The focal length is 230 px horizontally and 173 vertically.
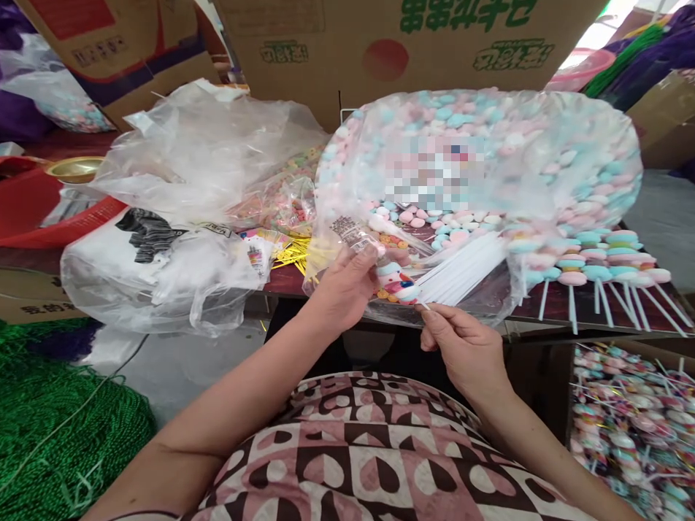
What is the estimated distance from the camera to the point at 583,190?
374mm

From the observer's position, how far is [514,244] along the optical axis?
1.128 feet

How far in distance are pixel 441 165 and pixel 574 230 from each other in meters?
0.246

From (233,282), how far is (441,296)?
1.047 ft

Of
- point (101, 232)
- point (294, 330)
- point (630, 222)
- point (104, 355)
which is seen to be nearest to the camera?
point (294, 330)

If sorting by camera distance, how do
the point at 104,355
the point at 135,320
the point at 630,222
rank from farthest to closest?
the point at 104,355
the point at 630,222
the point at 135,320

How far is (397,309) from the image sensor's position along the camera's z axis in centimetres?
33.8

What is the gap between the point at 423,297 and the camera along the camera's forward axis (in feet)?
1.137

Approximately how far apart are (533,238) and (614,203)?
162 millimetres

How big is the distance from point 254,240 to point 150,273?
0.178 metres

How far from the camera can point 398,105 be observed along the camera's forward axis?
1.313 feet

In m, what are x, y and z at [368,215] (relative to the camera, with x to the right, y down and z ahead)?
(0.038, -0.111, 0.431)

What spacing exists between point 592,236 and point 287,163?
0.559m

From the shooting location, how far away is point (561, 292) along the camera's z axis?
35.9cm

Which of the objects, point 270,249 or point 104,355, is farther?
point 104,355

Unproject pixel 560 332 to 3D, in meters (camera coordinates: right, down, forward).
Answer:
(0.492, 0.222, 0.559)

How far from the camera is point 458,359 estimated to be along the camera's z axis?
0.230 metres

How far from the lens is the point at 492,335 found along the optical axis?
23.8cm

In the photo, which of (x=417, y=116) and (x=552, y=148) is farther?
(x=417, y=116)

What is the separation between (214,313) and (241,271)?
9.5 cm

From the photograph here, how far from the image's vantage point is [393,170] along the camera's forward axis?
0.436m

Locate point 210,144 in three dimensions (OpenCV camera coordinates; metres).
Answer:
(-0.212, -0.236, 0.340)

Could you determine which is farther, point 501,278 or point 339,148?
point 339,148
